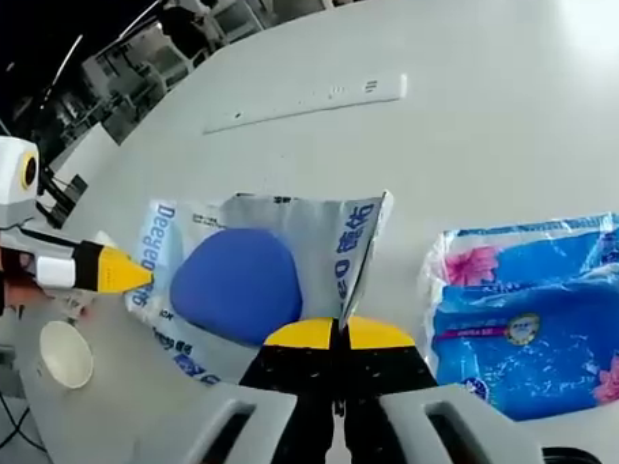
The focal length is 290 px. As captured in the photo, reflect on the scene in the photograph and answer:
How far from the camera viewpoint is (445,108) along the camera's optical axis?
0.732 ft

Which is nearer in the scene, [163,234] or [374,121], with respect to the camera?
[163,234]

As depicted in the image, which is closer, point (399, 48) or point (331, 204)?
point (331, 204)

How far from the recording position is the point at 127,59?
11.671 feet

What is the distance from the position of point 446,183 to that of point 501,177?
40 millimetres

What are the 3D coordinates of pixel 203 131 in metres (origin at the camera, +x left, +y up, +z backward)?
(0.170, 0.152, -0.410)

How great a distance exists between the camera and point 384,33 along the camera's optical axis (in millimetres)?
386

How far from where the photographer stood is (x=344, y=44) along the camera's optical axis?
0.410 metres

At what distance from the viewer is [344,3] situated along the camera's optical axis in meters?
1.221

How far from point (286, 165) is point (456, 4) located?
502mm

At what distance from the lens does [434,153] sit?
0.660ft

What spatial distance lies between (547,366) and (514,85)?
0.256 metres

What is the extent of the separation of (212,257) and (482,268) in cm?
17.0

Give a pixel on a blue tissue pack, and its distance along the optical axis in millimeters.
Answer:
[554,313], 94 millimeters

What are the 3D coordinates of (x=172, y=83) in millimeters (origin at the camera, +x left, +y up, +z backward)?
(1573, 1565, -2616)

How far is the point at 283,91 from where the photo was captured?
1.228ft

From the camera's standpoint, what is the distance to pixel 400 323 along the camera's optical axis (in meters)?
0.146

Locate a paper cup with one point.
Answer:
(61,354)

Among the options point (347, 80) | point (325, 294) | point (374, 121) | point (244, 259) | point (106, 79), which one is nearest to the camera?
point (325, 294)
